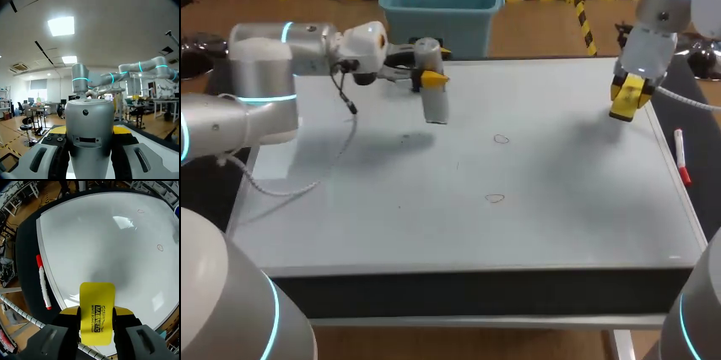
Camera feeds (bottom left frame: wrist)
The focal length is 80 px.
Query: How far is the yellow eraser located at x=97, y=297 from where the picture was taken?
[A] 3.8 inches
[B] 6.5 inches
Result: [A] 3.8 inches
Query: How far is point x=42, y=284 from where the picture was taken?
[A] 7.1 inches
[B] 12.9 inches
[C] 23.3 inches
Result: [A] 7.1 inches
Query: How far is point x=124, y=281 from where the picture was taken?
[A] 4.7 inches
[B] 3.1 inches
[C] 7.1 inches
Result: [C] 7.1 inches
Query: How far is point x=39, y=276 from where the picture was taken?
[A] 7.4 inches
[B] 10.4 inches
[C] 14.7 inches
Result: [A] 7.4 inches
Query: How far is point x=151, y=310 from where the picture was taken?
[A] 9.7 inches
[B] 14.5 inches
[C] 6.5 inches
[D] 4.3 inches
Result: [C] 6.5 inches
